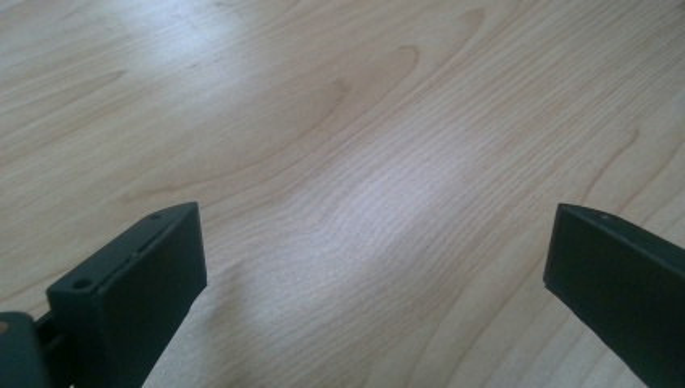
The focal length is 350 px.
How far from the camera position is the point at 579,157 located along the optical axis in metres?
0.145

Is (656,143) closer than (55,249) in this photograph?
No

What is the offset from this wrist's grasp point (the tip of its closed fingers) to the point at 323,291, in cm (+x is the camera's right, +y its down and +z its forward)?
(-1.6, 2.4, 0.0)

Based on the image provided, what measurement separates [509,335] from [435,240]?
3.8 cm

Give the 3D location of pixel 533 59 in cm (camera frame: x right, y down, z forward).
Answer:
(9.3, -6.6, 17.0)

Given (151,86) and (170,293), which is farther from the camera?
(151,86)

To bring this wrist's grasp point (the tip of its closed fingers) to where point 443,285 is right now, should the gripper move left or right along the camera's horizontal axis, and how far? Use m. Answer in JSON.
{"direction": "right", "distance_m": 0.024}

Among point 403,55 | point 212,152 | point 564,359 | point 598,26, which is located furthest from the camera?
point 598,26

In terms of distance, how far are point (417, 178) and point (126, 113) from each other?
0.388ft

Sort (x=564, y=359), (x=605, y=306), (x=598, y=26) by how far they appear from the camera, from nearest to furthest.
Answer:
(x=605, y=306), (x=564, y=359), (x=598, y=26)

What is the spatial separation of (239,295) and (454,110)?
11.3cm

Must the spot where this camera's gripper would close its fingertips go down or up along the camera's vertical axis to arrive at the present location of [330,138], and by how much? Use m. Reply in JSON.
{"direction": "up", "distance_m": 0.030}

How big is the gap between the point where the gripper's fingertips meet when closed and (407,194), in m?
0.024

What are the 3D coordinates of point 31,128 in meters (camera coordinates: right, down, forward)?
(-0.120, -0.025, 0.134)

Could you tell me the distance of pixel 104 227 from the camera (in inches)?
4.67

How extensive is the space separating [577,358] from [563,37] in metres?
0.154

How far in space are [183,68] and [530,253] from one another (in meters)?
0.158

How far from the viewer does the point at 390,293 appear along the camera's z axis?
0.377 ft

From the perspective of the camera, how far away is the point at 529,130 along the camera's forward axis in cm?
14.9

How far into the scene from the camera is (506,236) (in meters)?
0.126

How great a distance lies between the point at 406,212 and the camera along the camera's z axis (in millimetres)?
128

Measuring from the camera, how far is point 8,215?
0.388 feet

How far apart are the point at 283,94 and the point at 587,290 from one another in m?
0.125

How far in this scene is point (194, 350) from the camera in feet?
0.340

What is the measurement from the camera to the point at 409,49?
0.167 m

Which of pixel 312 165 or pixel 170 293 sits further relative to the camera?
pixel 312 165

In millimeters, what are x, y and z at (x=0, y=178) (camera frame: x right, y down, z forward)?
(-121, -6, 124)
